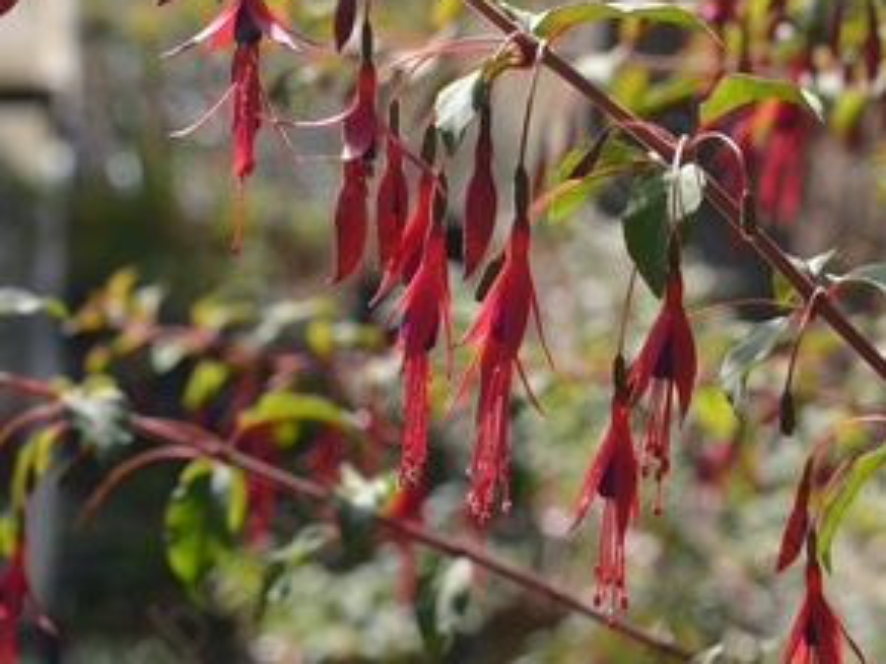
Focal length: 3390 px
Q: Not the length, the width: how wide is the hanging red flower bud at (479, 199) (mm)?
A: Approx. 5 millimetres
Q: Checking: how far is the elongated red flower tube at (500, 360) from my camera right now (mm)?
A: Approx. 509 millimetres
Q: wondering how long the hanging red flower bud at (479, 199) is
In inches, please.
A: Approx. 1.1 inches
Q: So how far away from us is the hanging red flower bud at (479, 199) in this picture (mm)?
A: Approx. 527 millimetres
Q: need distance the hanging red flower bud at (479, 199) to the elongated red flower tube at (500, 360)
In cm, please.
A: Approx. 3.1 centimetres
